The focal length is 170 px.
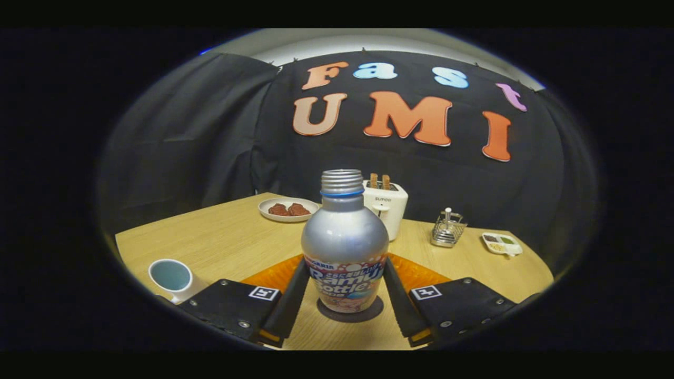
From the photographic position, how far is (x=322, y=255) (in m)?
0.105

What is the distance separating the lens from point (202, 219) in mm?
414

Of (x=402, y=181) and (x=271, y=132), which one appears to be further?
(x=271, y=132)

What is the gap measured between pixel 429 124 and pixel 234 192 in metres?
0.959

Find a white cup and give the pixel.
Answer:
[171, 278]

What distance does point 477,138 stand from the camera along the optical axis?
1.607ft

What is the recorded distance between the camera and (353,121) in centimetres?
66.6

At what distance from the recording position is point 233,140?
68.8cm

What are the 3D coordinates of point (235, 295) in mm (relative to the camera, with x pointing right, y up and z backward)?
(-58, -61, -64)

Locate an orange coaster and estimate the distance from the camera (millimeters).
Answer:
(421, 273), 102 millimeters

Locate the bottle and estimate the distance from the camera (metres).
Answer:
[345, 248], 0.102 metres

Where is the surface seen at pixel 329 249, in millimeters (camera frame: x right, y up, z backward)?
(-8, -38, -103)

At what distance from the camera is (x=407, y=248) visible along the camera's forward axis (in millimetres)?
406

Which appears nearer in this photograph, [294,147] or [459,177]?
[459,177]

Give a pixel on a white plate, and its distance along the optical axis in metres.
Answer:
[289, 209], 0.573 metres

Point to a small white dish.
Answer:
(502, 243)

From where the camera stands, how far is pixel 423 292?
72 mm

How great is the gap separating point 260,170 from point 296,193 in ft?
0.821

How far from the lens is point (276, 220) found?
492mm

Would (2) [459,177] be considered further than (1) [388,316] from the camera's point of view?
Yes

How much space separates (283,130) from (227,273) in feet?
2.649

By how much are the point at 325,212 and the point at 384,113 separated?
664 mm

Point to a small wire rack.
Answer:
(447,230)
